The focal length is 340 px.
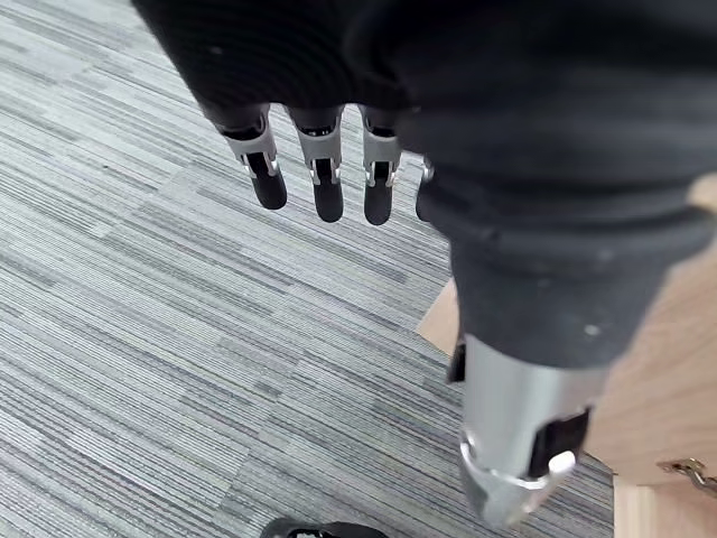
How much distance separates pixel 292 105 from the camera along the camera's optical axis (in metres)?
0.07

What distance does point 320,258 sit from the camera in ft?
2.45

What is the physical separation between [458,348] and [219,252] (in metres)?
0.72

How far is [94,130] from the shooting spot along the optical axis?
2.686ft

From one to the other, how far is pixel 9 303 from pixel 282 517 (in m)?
0.57

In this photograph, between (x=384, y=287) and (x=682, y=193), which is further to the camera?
(x=384, y=287)

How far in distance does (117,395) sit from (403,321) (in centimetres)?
50.1

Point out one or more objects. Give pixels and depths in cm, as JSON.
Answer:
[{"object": "carpet", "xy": [134, 335], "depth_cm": 57.7}]

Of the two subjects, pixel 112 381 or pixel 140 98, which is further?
pixel 140 98

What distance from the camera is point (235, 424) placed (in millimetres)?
536

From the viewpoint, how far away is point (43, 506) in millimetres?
433

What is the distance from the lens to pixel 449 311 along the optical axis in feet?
1.75

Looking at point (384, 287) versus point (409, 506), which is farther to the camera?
point (384, 287)

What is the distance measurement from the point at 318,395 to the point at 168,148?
0.71 m

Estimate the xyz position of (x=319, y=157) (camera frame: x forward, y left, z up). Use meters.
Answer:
(0.143, 0.020, 0.051)

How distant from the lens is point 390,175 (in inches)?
6.06

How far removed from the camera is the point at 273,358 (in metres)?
0.61

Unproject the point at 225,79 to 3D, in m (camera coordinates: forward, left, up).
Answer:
(0.066, 0.028, 0.039)
